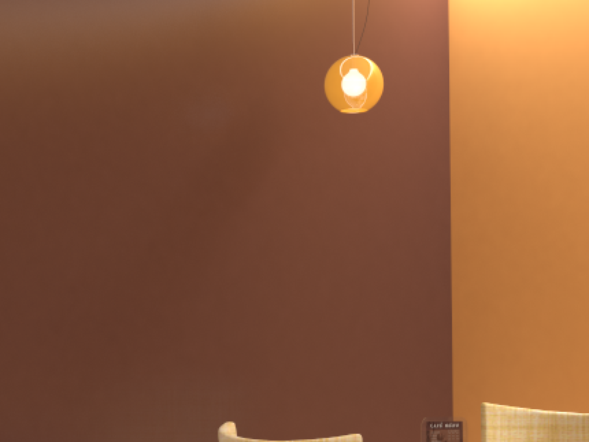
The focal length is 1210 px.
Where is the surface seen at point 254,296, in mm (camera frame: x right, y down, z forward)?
(-216, 402, 6488)

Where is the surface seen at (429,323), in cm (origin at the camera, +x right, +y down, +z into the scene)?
(79, 61, 736)

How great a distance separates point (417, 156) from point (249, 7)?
57.3 inches

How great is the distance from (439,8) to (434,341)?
79.3 inches

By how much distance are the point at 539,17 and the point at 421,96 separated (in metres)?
0.80

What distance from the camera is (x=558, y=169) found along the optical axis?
695 centimetres

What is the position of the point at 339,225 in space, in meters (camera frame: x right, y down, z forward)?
(0.25, 0.03, 6.95)

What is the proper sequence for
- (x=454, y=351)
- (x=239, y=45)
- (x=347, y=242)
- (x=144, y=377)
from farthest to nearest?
(x=454, y=351)
(x=347, y=242)
(x=239, y=45)
(x=144, y=377)

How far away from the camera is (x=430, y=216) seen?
7430mm

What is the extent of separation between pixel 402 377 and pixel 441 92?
5.73 ft

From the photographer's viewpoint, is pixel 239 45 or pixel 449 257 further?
pixel 449 257

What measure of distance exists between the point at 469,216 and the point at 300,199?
3.93 feet

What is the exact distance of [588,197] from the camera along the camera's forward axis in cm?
679

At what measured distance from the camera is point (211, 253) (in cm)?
630

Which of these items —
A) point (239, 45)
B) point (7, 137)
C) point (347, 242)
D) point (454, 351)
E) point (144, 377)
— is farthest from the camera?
point (454, 351)

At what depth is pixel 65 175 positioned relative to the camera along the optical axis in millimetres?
5633

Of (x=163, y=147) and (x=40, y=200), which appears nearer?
(x=40, y=200)

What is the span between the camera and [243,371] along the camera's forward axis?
6.40m

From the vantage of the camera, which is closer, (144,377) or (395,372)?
(144,377)

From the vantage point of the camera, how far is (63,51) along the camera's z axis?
224 inches

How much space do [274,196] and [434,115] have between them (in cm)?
138

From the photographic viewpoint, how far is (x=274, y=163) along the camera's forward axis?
666cm

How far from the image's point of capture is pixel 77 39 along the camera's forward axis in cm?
575
